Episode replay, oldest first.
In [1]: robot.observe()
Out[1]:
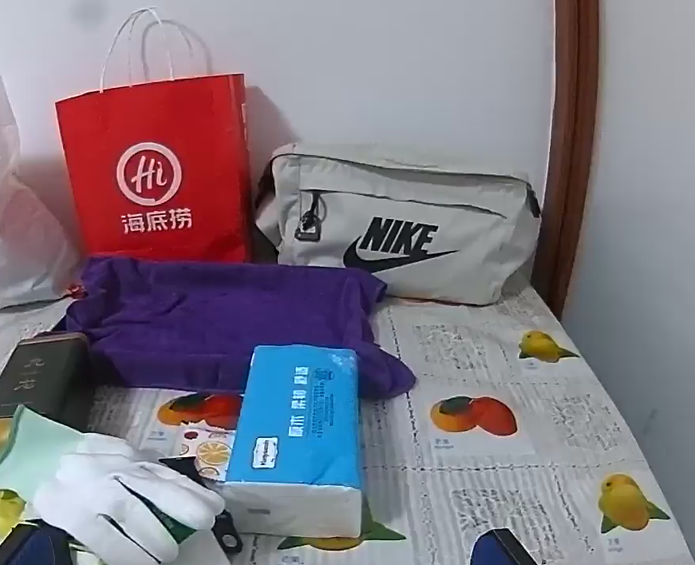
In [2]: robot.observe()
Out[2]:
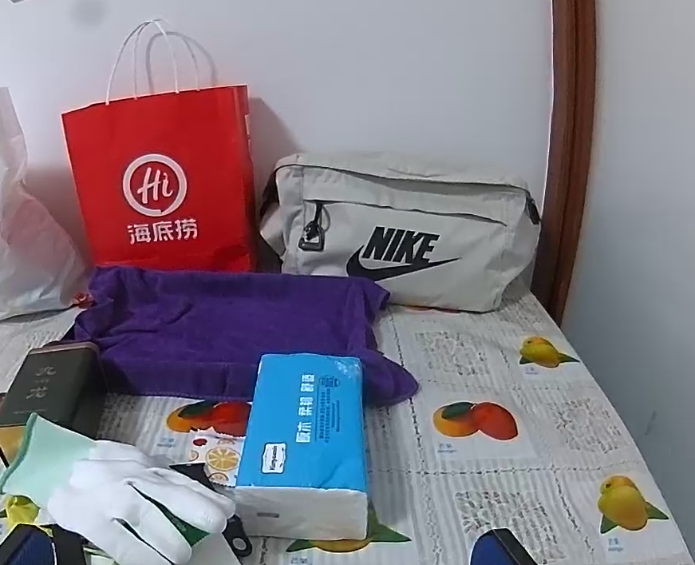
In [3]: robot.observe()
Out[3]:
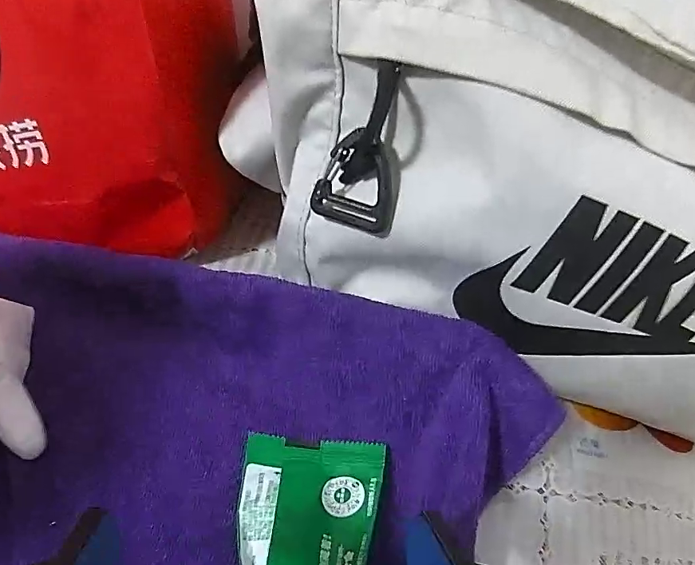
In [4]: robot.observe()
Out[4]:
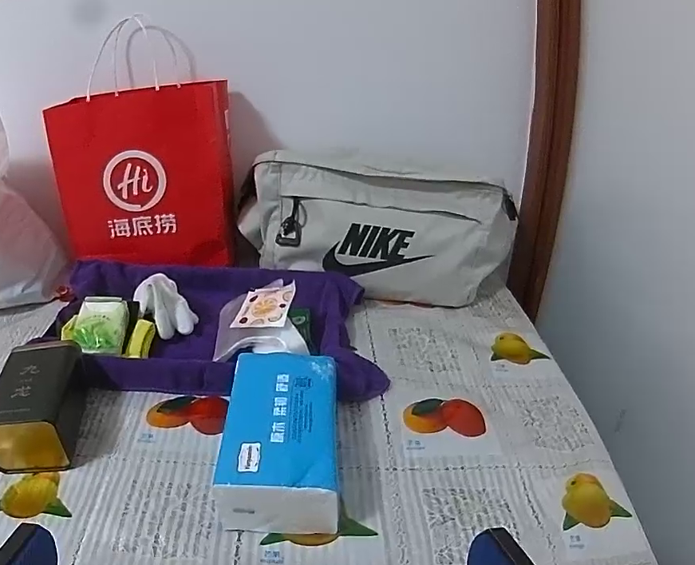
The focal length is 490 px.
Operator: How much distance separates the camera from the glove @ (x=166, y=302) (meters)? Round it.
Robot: ~0.53 metres
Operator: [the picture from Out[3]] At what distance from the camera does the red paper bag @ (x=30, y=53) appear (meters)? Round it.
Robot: ~0.17 metres
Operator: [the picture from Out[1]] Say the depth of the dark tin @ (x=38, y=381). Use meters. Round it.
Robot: ~0.34 metres
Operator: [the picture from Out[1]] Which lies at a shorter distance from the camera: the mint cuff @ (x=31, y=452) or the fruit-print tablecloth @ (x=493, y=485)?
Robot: the mint cuff
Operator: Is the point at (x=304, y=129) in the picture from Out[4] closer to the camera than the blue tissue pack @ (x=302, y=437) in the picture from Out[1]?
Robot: no
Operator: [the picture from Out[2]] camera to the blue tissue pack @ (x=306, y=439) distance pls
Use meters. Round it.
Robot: ~0.33 metres
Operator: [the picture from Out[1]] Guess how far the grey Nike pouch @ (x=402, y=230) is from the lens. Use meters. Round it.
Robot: ~0.60 metres
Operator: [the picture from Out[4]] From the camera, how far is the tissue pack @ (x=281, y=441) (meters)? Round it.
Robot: ~0.34 metres
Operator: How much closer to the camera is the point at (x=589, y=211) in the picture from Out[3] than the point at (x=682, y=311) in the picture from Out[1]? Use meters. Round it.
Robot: 0.36 metres
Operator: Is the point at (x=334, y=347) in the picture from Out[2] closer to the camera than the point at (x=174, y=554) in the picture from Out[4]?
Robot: no
